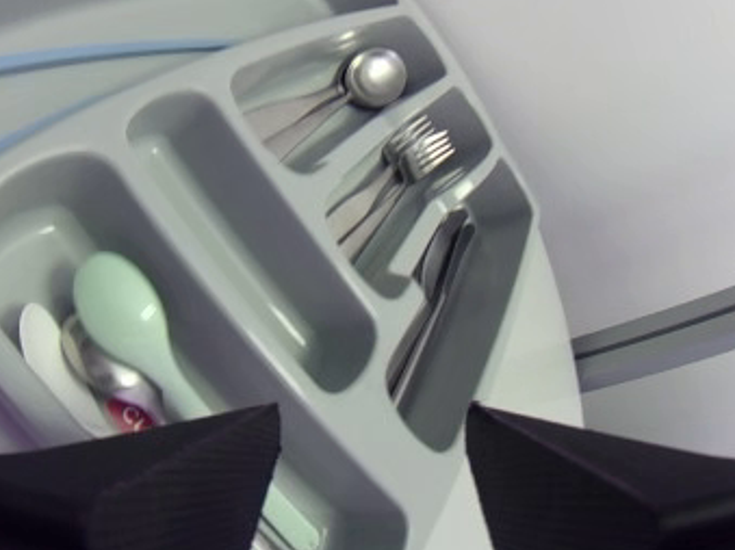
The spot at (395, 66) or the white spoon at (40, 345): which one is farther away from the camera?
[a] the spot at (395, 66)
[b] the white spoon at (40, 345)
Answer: a
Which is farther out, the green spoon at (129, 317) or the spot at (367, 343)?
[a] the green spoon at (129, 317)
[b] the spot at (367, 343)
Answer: b
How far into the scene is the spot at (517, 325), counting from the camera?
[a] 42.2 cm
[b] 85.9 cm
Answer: a
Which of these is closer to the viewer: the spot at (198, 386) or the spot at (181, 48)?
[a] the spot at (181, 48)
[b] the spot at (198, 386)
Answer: b
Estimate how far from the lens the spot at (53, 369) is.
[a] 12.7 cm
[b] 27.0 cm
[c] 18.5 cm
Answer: a
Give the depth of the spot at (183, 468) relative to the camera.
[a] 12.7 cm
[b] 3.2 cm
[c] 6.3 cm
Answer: c
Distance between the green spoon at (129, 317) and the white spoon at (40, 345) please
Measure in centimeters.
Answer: 3.1 cm
